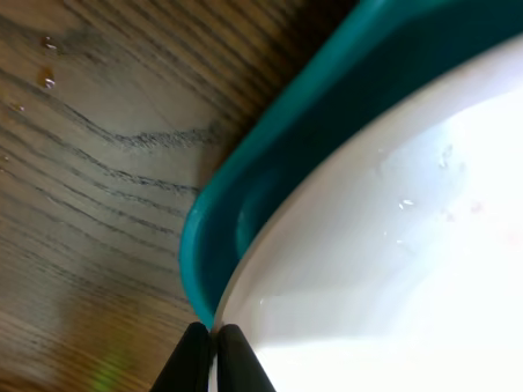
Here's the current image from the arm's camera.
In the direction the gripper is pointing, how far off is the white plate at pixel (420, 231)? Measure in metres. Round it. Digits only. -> 0.02
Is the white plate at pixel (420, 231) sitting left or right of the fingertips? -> right
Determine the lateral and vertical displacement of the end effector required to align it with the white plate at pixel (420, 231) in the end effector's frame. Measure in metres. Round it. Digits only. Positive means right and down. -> (0.06, -0.02)
